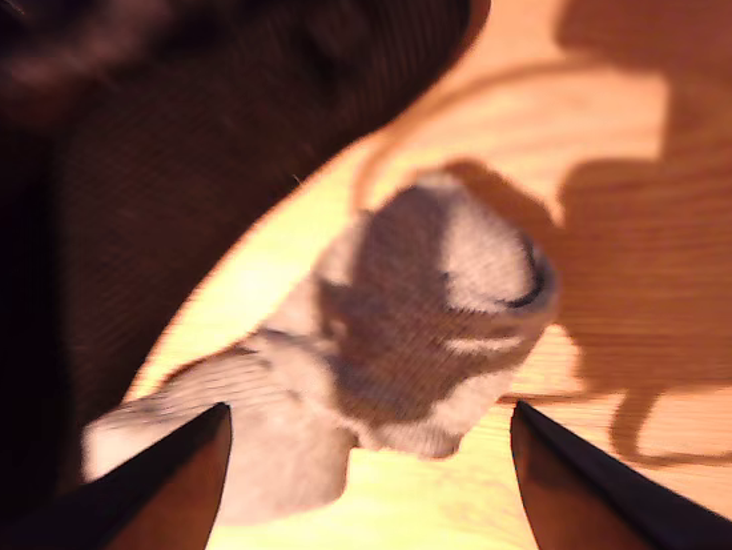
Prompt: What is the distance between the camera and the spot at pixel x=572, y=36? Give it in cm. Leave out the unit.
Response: 20.6

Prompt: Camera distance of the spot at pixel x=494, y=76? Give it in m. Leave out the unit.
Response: 0.210

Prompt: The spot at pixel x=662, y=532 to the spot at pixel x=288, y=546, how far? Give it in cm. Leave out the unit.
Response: 18.3

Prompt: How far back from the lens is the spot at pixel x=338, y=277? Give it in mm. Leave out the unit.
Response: 195

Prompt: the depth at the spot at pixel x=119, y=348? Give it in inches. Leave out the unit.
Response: 9.1

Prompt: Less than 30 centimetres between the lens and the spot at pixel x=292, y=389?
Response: Yep

